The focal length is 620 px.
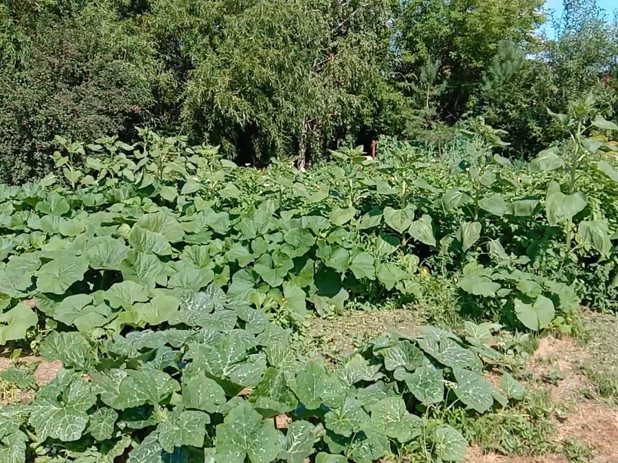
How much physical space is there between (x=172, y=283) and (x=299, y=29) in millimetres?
9260

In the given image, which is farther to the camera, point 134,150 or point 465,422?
point 134,150

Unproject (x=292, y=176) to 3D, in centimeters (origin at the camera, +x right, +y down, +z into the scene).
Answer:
(-14, -45, 506)

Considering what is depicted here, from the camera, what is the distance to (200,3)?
1095 cm

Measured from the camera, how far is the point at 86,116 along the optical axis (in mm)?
7989

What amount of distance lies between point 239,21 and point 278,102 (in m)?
1.52

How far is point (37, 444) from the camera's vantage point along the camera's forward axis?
236 cm

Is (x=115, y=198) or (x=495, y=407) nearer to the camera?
(x=495, y=407)

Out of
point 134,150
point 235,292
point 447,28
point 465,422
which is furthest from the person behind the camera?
point 447,28

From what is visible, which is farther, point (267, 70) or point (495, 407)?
point (267, 70)

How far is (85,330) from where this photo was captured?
2.88 m

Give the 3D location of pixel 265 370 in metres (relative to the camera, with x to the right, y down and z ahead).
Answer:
(-0.17, 0.53, 2.37)

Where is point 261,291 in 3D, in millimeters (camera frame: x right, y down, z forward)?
(-261, 335, 3462)

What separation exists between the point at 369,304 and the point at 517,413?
129 cm

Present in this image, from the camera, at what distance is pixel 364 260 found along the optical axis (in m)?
3.52

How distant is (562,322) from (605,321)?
22 cm

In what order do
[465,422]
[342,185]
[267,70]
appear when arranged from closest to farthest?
[465,422], [342,185], [267,70]

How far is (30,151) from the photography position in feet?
25.8

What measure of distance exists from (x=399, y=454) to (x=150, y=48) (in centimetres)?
987

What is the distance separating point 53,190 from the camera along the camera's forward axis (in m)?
4.68

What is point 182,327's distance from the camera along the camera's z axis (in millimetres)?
2950

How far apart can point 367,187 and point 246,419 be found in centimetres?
240

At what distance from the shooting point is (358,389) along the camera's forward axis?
7.91 ft
